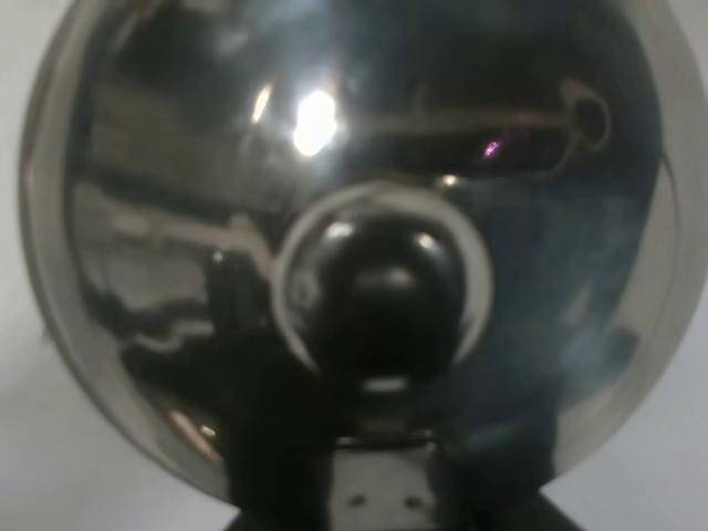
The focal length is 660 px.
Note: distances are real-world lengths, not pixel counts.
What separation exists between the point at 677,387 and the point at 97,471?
26.3 cm

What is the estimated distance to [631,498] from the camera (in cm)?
33.7

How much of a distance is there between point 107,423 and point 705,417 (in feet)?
0.867

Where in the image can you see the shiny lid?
(167,221)

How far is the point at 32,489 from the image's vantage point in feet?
0.791

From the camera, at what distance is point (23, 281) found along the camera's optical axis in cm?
21.2

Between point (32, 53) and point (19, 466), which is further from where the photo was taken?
point (19, 466)

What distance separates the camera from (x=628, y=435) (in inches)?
13.30

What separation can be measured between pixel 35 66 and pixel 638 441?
309 millimetres

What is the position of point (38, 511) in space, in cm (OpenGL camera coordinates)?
(-11.5, -8.8, -24.6)

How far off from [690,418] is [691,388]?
14mm

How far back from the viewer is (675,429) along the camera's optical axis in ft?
1.062

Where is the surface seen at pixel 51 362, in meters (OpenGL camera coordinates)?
(-0.102, -0.031, -0.229)

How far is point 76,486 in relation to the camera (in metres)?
0.253

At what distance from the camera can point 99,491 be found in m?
0.261

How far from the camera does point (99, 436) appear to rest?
0.252m
